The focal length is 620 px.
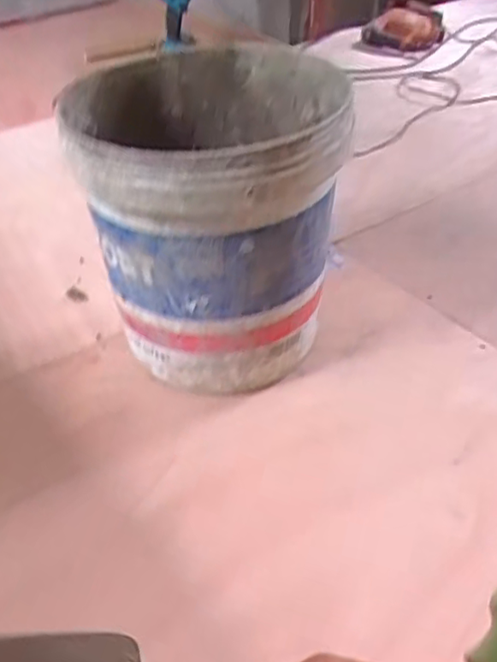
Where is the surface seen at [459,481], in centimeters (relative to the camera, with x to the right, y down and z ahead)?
(22.9, 16.4, 66.5)

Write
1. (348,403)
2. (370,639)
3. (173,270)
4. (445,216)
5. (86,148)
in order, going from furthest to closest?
(445,216) > (348,403) > (173,270) > (86,148) > (370,639)

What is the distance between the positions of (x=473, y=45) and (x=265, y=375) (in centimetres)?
125.9

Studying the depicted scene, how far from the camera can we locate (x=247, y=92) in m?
0.827

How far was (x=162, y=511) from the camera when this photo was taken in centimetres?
62.0

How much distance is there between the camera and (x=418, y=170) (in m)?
1.225

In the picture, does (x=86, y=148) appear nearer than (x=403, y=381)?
Yes

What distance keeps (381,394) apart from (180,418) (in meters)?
0.251

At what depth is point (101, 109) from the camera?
75.7cm

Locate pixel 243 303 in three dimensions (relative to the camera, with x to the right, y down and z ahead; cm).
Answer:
(-0.6, -2.9, 67.9)

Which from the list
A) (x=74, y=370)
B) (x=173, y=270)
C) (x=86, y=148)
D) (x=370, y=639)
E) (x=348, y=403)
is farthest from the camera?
(x=74, y=370)

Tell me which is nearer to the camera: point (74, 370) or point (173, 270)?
point (173, 270)

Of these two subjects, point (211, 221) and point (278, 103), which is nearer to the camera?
point (211, 221)

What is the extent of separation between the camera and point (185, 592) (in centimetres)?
55.1

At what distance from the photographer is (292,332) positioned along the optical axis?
0.742 meters

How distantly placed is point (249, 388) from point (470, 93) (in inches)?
39.16

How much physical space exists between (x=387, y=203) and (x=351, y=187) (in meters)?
0.100

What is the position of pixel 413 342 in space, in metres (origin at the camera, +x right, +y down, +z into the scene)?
(0.220, 0.017, 0.834)

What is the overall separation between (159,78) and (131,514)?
525 millimetres

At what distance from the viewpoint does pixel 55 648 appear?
1.120 feet

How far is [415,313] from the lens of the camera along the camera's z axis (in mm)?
890

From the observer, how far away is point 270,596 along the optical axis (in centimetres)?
55.4

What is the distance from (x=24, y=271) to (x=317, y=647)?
745 millimetres
